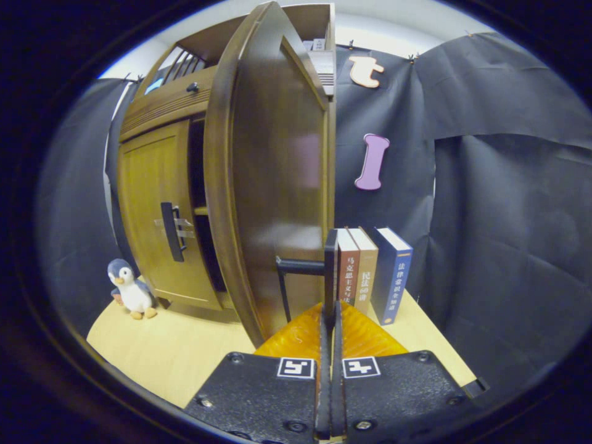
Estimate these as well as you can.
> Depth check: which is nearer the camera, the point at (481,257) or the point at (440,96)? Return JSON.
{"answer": "point at (481,257)"}
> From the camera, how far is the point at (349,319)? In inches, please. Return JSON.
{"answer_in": 4.2}
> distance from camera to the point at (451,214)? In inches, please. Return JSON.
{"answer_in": 26.6}
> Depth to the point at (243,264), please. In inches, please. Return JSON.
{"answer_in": 4.3}
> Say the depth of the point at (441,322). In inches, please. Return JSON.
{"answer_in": 25.0}
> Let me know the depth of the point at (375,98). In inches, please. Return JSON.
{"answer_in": 29.3}
